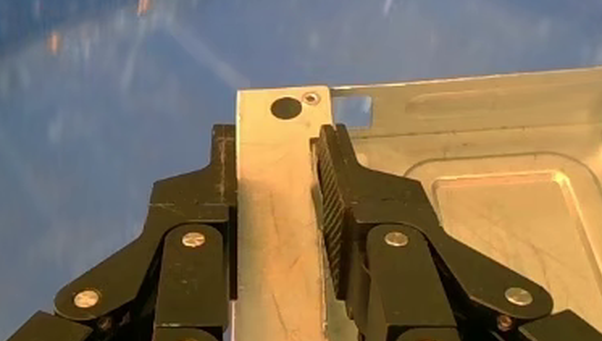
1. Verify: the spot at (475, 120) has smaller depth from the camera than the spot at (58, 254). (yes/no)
yes
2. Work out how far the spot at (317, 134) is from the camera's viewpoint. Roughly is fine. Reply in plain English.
About 17 centimetres from the camera.
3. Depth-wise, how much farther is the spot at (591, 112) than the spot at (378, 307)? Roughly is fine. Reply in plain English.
Something like 11 centimetres.
